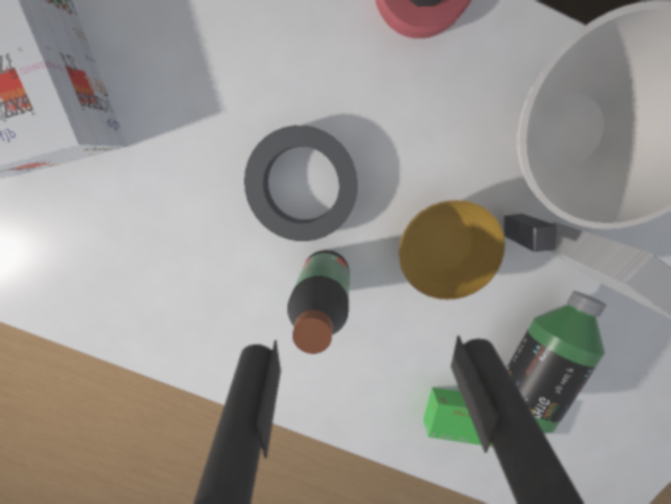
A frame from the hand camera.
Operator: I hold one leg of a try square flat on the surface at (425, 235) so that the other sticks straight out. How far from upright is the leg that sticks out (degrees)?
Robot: 0
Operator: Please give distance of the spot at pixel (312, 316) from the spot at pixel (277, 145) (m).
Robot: 0.173
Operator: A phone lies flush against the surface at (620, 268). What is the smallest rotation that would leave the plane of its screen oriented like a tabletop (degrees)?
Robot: 90
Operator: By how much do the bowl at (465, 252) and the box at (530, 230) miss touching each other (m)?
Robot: 0.017
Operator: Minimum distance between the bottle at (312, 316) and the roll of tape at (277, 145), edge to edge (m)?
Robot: 0.018
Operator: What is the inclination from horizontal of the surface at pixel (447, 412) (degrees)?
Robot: 1
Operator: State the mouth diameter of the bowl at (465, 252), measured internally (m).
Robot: 0.099
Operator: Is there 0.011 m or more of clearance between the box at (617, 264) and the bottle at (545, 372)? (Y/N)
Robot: Y
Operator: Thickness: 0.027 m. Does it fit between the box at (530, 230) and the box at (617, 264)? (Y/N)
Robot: N
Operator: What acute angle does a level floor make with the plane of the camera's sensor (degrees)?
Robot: 17
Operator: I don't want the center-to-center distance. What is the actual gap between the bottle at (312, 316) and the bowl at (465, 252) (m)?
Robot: 0.053
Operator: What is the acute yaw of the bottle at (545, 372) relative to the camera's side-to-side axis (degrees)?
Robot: 72
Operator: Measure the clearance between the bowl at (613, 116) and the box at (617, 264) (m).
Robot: 0.010
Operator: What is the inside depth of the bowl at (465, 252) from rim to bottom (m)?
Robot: 0.035
